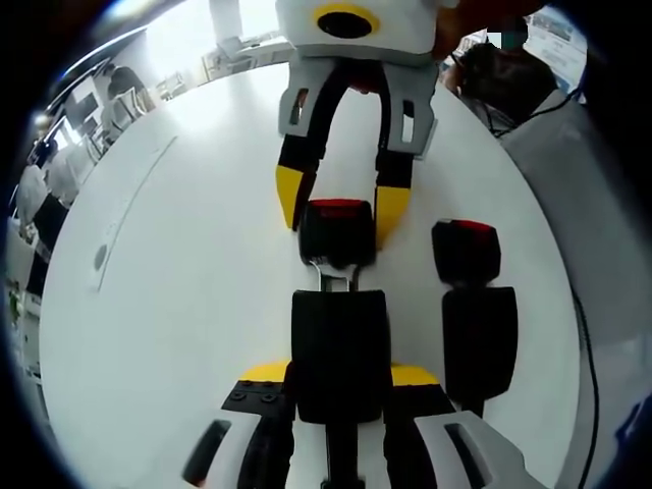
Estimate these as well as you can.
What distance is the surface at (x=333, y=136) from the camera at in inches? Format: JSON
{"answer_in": 8.8}
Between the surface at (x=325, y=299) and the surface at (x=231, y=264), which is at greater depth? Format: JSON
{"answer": "surface at (x=231, y=264)"}
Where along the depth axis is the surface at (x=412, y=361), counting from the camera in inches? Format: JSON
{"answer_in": 4.9}
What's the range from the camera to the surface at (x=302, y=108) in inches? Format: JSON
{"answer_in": 4.5}
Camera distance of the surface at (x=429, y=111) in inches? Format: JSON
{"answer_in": 3.9}
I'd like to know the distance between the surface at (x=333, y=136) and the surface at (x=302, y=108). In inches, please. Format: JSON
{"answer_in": 4.7}
